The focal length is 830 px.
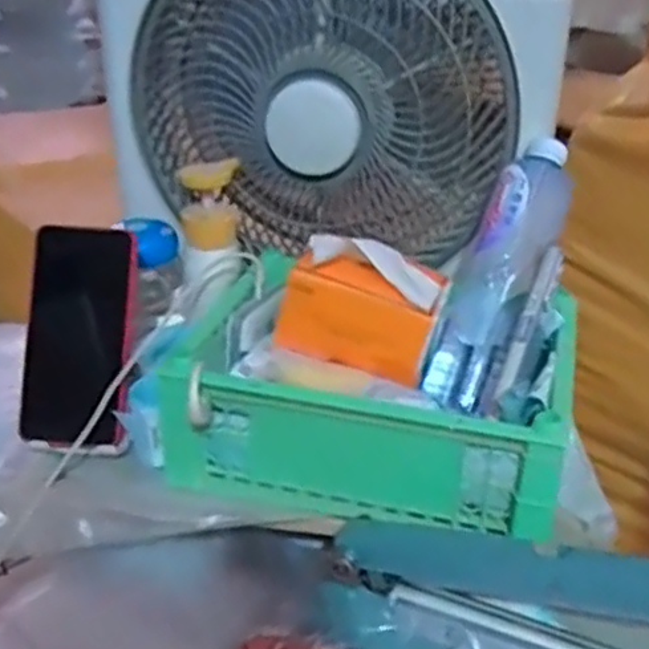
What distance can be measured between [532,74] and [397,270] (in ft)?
0.653

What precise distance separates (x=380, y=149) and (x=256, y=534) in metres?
0.343

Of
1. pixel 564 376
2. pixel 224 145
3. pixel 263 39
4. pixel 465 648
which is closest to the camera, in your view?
pixel 465 648

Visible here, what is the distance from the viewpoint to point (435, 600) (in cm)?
54.3

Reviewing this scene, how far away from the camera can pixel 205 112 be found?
71.2 centimetres

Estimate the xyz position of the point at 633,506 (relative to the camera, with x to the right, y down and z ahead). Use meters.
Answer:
(0.382, 0.225, 1.013)

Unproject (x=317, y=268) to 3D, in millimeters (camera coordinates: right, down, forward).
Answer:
(-5, -43, 631)

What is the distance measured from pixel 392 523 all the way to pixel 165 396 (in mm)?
187

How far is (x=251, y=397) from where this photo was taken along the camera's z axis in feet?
1.899

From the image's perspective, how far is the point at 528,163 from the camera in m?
0.639

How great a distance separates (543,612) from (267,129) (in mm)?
441

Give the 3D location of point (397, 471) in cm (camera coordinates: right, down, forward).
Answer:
(5.2, 10.5, 59.0)

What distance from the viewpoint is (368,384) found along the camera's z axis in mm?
591

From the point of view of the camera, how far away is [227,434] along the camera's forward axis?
1.990 feet

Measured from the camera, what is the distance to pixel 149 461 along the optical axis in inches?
24.72

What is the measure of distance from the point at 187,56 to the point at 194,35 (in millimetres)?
25

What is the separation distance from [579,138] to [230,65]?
41.3 cm

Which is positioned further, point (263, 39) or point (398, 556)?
point (263, 39)

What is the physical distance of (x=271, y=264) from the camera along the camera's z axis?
736mm

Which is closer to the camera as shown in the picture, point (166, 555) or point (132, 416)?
point (132, 416)

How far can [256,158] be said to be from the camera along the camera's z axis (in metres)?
0.756

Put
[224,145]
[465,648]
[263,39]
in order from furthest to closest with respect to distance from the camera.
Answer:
[224,145] → [263,39] → [465,648]

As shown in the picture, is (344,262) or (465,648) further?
(344,262)
